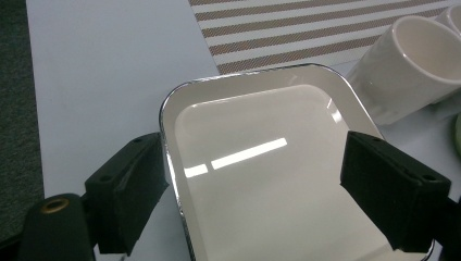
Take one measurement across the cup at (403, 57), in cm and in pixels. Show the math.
True span ~ 6.2 cm
Endpoints: (386, 30), (431, 102)
Apparent span = sqrt((431 - 386)**2 + (102 - 30)**2) = 85 px
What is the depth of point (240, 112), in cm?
19.0
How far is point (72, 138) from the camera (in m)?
0.163
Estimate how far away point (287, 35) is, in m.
0.245
